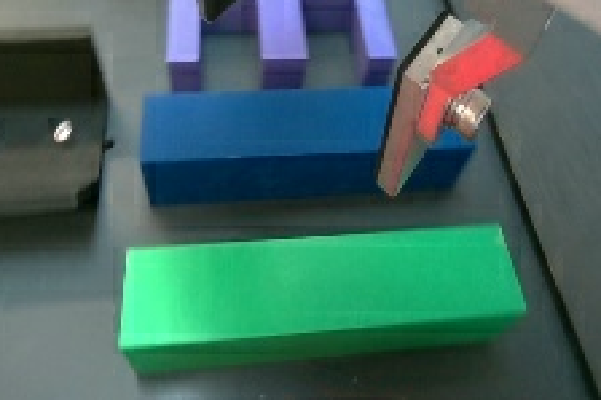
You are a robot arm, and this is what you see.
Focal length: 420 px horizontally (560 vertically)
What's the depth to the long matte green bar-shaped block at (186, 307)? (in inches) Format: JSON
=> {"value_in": 7.8}
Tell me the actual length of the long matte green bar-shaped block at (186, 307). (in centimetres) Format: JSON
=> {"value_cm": 19.7}
